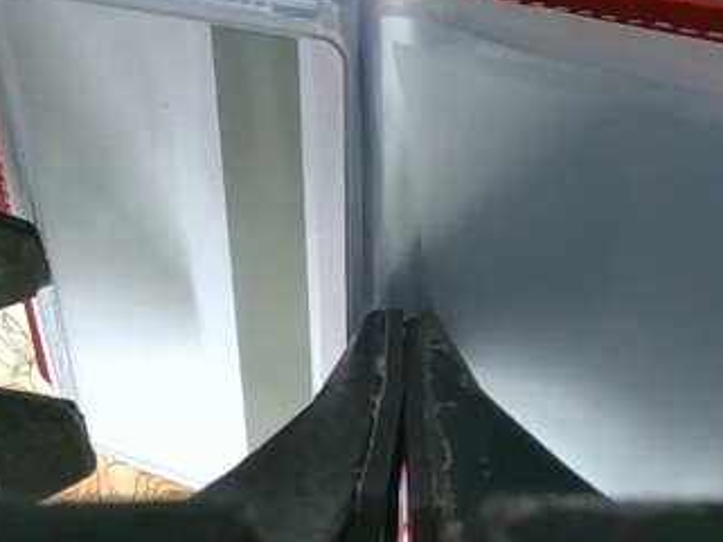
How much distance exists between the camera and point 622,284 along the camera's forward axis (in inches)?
4.64

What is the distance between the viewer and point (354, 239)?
137 millimetres

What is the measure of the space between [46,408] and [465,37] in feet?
0.239

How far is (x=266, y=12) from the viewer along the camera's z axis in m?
0.124

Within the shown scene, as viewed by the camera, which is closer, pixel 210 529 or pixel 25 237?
pixel 210 529

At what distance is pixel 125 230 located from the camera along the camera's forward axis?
0.155m

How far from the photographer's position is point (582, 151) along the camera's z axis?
0.371ft

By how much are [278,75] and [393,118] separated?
0.63 inches

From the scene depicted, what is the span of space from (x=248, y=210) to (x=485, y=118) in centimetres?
3.9

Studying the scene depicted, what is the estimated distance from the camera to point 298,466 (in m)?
0.088

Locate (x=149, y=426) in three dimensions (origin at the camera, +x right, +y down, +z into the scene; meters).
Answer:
(-0.037, 0.027, 0.176)

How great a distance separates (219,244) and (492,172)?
46 millimetres

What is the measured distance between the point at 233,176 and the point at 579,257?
0.051 m

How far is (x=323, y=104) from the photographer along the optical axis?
12.6 cm

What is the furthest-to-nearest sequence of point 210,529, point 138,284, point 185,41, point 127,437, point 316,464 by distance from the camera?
1. point 127,437
2. point 138,284
3. point 185,41
4. point 316,464
5. point 210,529

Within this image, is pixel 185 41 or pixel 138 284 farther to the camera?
pixel 138 284

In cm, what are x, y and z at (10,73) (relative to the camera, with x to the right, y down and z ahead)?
(-5.5, -3.1, 15.3)

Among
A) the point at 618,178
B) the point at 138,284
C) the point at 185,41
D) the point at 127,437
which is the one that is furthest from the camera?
the point at 127,437

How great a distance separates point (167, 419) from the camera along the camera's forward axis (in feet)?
0.566

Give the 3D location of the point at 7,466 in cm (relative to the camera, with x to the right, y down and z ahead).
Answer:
(-4.6, 2.5, 13.2)

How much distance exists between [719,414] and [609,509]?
93 mm

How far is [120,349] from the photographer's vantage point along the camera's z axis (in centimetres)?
17.0
